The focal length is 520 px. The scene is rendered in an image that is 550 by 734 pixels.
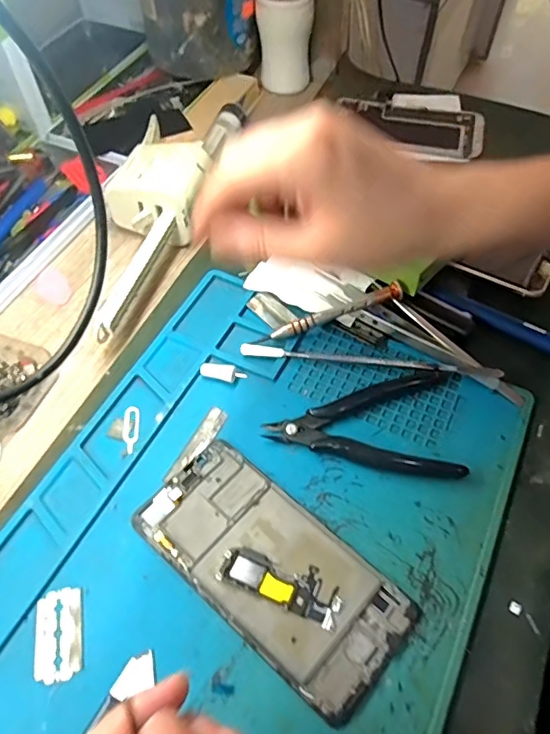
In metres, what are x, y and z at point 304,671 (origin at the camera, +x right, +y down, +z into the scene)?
(0.014, 0.150, 0.247)

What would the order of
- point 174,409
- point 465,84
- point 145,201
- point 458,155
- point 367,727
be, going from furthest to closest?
point 465,84 > point 458,155 > point 145,201 > point 174,409 > point 367,727

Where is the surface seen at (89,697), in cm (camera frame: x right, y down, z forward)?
(-8.9, 15.9, 24.4)

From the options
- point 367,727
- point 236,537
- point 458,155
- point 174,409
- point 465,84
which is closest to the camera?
point 367,727

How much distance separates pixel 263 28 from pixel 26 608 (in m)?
0.52

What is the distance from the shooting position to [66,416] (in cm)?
34.1

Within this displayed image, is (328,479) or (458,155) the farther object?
(458,155)

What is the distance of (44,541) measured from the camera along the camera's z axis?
28.5 cm

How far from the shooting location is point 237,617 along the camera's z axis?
0.860 ft

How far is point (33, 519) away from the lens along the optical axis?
11.51 inches

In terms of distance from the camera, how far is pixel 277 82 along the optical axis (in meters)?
0.55

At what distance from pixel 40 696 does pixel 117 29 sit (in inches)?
25.58

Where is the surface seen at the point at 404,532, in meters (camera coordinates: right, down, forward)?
(0.073, 0.095, 0.290)

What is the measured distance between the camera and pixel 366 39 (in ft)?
1.71

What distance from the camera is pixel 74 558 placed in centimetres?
28.2

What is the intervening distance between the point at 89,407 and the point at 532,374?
29.6cm

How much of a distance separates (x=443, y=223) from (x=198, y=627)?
23.8 cm

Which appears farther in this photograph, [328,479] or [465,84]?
[465,84]

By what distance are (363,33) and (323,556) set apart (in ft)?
1.60

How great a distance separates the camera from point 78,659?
0.25m

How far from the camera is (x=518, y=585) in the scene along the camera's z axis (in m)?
0.27

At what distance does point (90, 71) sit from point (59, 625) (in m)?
0.63

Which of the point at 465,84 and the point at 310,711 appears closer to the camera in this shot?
the point at 310,711
